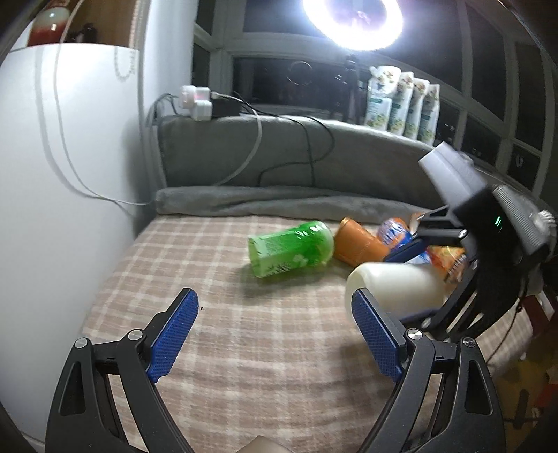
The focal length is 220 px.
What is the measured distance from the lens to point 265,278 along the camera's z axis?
30.6cm

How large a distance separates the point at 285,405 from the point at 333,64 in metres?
1.335

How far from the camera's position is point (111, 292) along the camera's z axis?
0.247 metres

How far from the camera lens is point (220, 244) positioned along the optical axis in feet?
1.189

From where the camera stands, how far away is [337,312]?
26.1 centimetres

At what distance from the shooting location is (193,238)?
37.2 cm

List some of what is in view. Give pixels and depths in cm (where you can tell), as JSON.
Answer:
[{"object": "green bottle", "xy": [291, 252], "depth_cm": 28.6}, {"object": "plaid cloth", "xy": [243, 334], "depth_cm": 22.8}, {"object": "orange cup", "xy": [359, 245], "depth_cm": 30.1}, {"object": "ring light", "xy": [352, 17]}]

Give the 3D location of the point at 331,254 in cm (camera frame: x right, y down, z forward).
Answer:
(8.5, 3.3, 31.3)

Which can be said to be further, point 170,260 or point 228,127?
point 228,127

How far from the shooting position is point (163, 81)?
40.3 centimetres

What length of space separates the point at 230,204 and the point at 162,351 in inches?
15.13

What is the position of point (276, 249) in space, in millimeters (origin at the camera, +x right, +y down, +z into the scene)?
(2, 23, 281)

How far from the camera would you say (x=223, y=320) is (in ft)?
0.792

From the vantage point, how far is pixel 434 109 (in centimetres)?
46.4

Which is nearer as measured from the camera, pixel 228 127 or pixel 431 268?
pixel 431 268

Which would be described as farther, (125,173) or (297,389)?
(125,173)

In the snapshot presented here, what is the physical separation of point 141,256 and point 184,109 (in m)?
0.310

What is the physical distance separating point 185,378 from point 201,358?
0.031 meters
